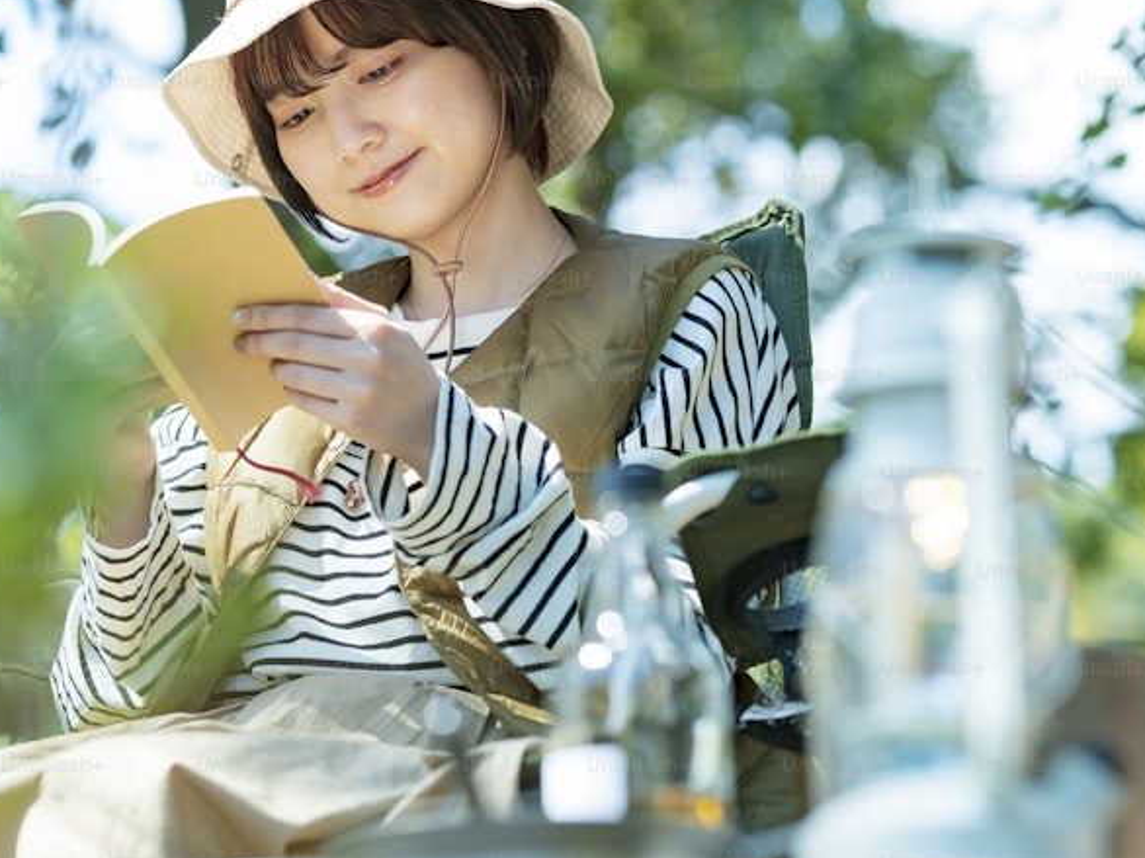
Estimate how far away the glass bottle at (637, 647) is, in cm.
158.2
